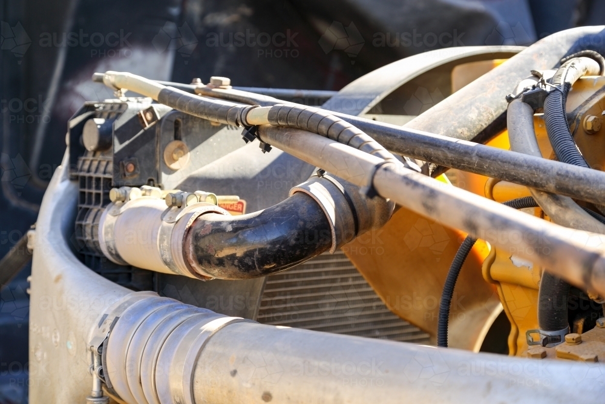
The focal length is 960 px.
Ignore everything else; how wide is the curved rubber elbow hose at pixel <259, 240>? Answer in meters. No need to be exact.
0.09 m, roughly.

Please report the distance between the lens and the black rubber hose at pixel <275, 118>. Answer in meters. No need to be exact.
I'd say 1.41 m.

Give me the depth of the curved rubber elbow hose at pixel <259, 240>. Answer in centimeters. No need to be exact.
About 136 cm.

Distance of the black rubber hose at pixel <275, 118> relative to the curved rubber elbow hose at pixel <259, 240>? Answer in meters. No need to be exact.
Roughly 0.18 m.

